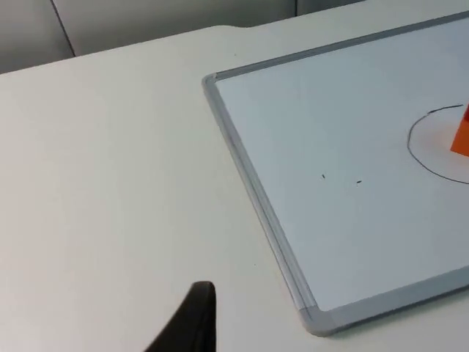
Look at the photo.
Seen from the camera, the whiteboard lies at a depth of 517 mm.
